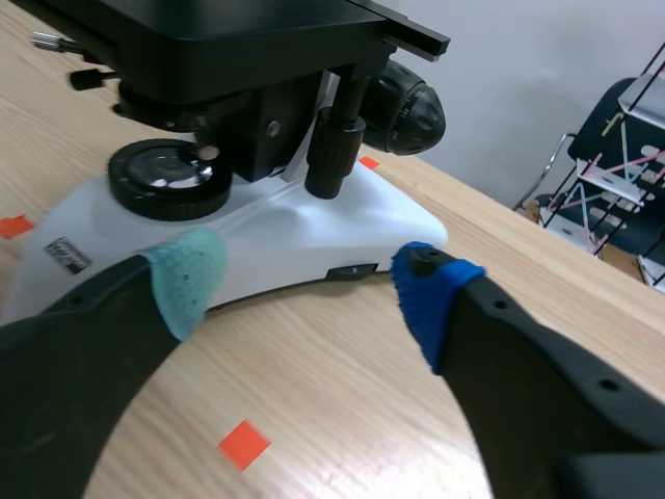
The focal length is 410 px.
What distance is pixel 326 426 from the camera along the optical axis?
0.231 meters

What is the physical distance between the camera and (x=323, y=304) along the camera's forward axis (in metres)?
0.297

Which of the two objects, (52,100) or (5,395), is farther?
(52,100)

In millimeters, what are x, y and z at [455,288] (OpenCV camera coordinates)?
(31, 11, 107)

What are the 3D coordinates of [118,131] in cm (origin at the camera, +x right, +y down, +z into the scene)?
(-21.1, -11.1, 38.5)

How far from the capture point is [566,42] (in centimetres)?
107.7

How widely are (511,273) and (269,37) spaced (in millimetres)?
339

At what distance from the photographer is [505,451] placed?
0.290ft

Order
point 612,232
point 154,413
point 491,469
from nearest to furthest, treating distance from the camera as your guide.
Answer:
point 491,469, point 154,413, point 612,232

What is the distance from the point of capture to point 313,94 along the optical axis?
250 millimetres

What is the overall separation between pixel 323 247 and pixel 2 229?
8.45 inches

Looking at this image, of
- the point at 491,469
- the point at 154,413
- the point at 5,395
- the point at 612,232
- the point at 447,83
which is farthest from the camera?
the point at 447,83

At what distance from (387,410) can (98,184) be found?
0.700 feet

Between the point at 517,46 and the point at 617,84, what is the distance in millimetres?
293

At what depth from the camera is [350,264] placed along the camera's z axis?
0.301 m

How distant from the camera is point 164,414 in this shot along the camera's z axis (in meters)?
0.211

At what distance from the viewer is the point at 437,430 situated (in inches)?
9.77

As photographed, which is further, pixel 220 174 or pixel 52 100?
pixel 52 100

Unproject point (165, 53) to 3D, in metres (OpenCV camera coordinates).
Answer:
(-0.044, -0.049, 0.101)

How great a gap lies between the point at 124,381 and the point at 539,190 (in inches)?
54.94

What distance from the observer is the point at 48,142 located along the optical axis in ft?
1.132

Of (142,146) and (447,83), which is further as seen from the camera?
(447,83)

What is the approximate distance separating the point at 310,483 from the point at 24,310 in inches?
6.46
